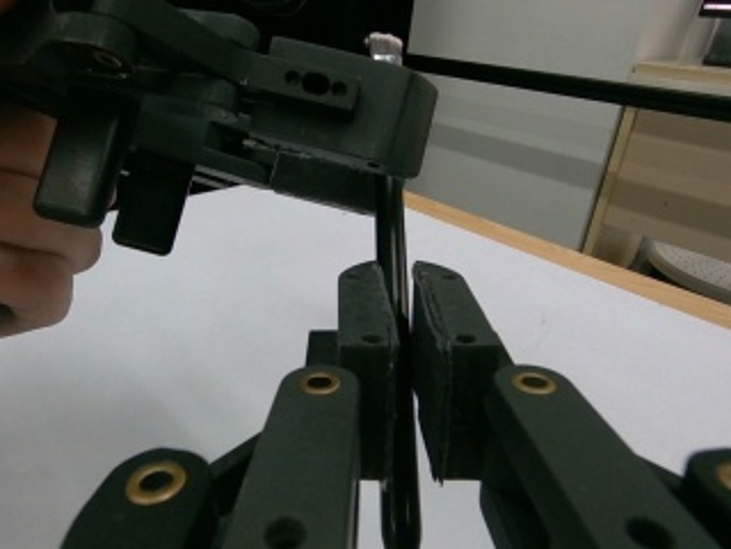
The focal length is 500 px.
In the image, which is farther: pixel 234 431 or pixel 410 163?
pixel 234 431

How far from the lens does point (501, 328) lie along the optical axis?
332 millimetres

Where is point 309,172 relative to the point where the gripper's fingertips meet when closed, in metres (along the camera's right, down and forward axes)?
(-0.023, -0.037, 0.038)

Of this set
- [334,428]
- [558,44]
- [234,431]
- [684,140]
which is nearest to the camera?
[334,428]

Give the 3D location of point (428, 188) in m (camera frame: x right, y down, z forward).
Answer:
(0.221, -0.304, 1.768)

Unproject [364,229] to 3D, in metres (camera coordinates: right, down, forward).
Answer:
(-0.001, -0.042, 0.466)

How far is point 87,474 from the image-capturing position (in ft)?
0.664

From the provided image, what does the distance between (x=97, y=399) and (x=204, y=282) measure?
4.99 inches

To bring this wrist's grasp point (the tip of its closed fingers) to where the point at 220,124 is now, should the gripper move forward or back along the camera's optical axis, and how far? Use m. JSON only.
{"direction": "forward", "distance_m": 0.040}

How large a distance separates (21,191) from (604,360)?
1.012 ft

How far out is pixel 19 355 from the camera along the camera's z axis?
0.867 feet

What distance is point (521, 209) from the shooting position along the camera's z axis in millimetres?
1548

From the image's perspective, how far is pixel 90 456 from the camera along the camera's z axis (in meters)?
0.211

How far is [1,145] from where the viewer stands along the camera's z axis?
0.404 feet

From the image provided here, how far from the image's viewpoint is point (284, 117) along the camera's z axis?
0.336 ft

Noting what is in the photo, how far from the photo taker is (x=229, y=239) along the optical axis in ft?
1.388

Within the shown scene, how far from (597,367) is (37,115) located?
0.302 metres

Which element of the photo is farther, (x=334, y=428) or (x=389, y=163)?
(x=389, y=163)

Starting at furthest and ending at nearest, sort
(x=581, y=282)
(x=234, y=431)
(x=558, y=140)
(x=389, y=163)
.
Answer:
(x=558, y=140)
(x=581, y=282)
(x=234, y=431)
(x=389, y=163)

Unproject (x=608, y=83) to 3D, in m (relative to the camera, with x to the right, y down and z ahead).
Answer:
(0.493, -0.387, 1.014)

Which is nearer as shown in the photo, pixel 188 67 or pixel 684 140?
pixel 188 67

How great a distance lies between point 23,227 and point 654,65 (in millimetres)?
1434

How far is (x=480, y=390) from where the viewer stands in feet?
0.248

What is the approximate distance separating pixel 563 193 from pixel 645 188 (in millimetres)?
211

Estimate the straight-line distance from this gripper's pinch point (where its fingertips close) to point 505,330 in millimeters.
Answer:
236

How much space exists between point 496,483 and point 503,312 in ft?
0.949

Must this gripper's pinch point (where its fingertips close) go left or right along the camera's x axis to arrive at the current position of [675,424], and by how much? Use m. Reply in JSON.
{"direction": "right", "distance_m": 0.155}
